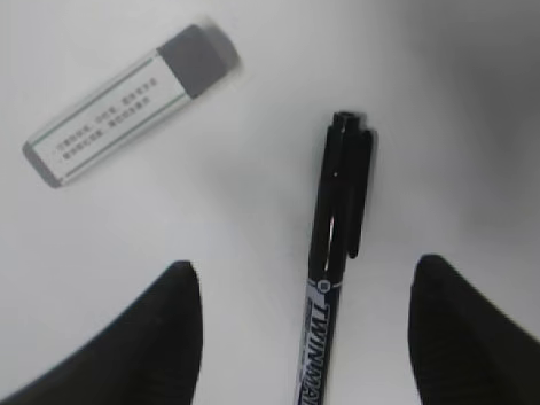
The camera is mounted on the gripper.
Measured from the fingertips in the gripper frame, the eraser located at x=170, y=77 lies four centimetres to the left, four centimetres up and five centimetres forward.
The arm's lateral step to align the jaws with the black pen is one centimetre to the right.
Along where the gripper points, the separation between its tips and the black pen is four centimetres.
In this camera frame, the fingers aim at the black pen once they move up.
